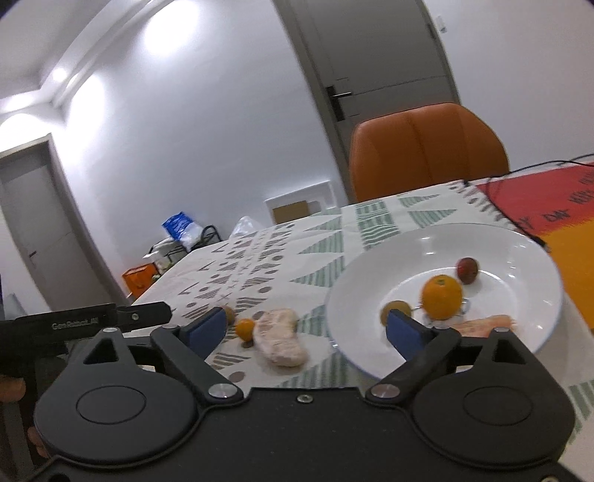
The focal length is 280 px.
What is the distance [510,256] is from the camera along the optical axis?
21.1 cm

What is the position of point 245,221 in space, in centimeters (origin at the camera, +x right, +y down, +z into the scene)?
(-39.4, -15.5, 180.5)

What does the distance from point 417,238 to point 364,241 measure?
112mm

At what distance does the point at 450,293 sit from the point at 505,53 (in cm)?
113.6

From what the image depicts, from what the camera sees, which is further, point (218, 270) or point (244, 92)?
point (244, 92)

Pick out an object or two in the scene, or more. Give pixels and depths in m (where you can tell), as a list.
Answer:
- orange-red mat (567, 237)
- orange (441, 296): 0.197 m
- white plate (526, 252): 0.194 m
- peeled segment (280, 337): 0.256 m

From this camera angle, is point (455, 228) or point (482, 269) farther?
point (455, 228)

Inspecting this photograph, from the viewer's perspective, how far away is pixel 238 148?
175.0 cm

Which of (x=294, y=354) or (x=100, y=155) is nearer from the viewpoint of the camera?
(x=294, y=354)

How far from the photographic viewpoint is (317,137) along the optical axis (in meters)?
1.639

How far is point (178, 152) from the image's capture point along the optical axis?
5.959 feet

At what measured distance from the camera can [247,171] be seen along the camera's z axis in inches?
71.24

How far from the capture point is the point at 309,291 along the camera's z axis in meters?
0.333

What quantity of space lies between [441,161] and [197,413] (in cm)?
84.1

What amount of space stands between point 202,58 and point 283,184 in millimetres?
1088

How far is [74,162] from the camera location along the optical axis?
1.961m

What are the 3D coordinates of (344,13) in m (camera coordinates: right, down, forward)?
(0.237, -1.415, 1.241)

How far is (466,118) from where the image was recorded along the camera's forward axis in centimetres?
65.2
